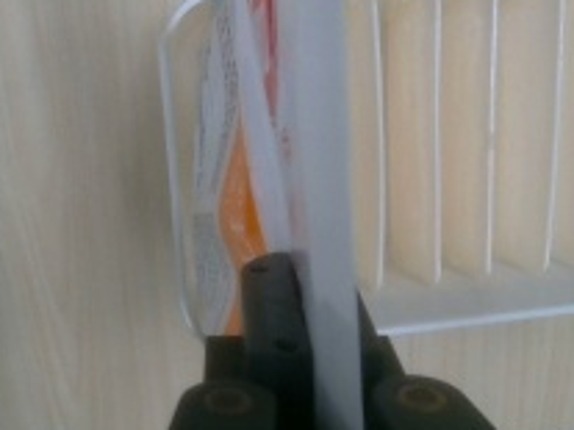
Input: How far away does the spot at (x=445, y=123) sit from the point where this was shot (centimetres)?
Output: ~32.9 centimetres
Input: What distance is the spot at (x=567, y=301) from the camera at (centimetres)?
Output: ~27.2 centimetres
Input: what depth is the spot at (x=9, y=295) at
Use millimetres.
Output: ~310 millimetres
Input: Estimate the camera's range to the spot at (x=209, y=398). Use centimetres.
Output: ~7.4 centimetres
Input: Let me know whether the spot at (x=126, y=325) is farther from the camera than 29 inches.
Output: no
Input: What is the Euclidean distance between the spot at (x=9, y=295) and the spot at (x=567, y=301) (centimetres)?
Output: ~27.4 centimetres
